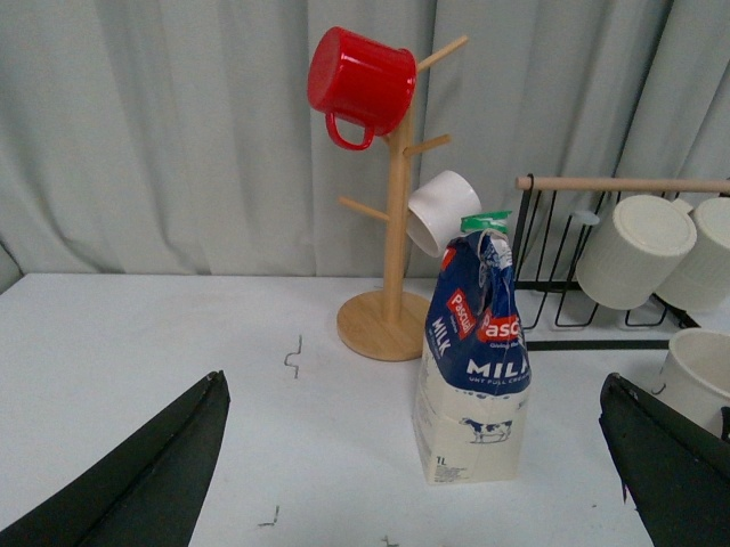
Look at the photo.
Q: Can you see whether the point at (527, 115) or the milk at (475, 362) is farther from the camera?
A: point at (527, 115)
Q: Farther one, the point at (576, 319) or the point at (63, 42)?
A: point at (576, 319)
Q: How far is the point at (194, 337) from where the picture was taken, in millimetres? Just the number.
A: 520
Q: Compute the depth of the point at (229, 184) in camera coordinates. Report lengths in millimetres. Just the number.
A: 531
Q: For the point at (156, 194) and the point at (527, 381), whose distance to the camera is larger?
A: point at (156, 194)
